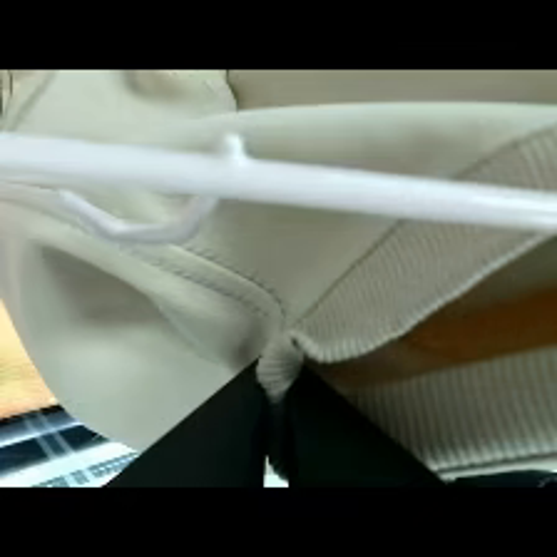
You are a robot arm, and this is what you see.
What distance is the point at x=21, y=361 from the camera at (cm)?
I'd estimate 32.0 cm.

